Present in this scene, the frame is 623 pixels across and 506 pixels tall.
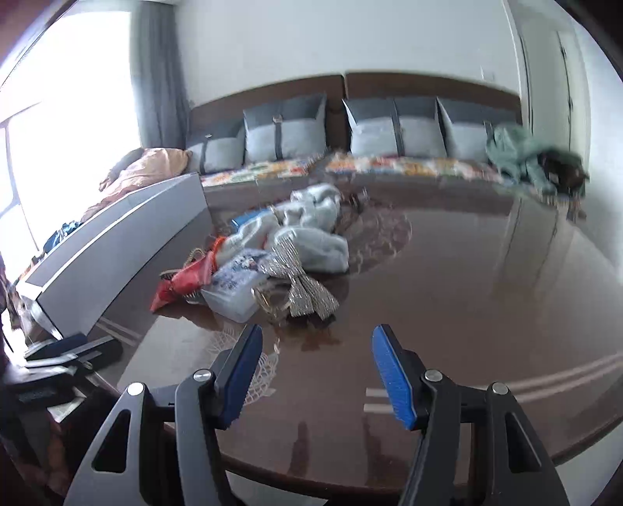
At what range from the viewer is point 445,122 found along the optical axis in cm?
105.8

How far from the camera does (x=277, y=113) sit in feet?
4.191

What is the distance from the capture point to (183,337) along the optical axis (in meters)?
0.210

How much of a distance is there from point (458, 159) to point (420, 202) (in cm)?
93.8

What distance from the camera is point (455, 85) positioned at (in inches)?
38.81

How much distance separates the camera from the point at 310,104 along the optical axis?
4.003 ft

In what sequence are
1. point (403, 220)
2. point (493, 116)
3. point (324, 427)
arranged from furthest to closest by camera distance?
point (493, 116) → point (403, 220) → point (324, 427)

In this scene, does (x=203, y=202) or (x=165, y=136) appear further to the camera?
(x=165, y=136)

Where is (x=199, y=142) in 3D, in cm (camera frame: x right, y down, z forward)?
(-82.3, -88.7, 139.3)

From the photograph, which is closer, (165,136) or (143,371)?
(143,371)

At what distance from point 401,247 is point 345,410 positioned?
0.219 metres

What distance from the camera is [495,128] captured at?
36.91 inches

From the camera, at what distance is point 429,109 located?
1046mm

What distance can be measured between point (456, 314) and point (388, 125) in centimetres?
126.7

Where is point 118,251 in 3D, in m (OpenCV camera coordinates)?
(-0.322, -0.026, 0.294)

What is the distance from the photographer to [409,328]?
198mm

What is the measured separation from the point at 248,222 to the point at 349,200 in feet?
0.708
